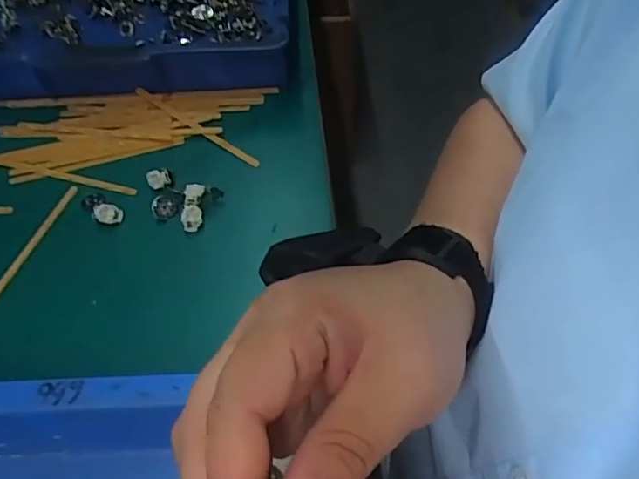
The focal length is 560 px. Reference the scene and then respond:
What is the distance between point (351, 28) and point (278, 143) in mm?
813

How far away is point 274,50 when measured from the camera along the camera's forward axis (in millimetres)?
411

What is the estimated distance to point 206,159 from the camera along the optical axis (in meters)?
0.412

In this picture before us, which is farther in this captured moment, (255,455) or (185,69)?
(185,69)

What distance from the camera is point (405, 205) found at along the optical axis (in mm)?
1207

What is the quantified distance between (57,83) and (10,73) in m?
0.033

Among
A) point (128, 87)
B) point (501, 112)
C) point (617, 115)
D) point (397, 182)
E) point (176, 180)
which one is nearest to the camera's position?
point (617, 115)

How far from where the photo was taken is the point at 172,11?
512 mm

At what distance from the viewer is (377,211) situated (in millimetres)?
1197

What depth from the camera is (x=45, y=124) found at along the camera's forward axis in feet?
1.449

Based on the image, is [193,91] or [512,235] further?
[193,91]

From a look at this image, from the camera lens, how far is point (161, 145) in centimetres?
42.0

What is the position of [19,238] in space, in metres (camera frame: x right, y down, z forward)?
(-0.201, -0.001, 0.389)

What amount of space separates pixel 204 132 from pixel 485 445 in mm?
304

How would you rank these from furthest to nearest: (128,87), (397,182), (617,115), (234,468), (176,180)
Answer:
(397,182), (128,87), (176,180), (617,115), (234,468)

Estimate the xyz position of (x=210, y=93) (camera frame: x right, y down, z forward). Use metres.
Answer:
(-0.085, -0.115, 0.448)

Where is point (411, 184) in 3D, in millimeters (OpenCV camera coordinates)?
(207, -124, 1243)

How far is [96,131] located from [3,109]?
3.37 inches

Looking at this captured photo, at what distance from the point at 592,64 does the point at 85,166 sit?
13.51 inches

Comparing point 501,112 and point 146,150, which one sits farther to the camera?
point 146,150

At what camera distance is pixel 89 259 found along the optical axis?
1.256 ft

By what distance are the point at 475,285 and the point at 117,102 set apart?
0.345 metres

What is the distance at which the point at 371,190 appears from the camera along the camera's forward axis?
120.8cm
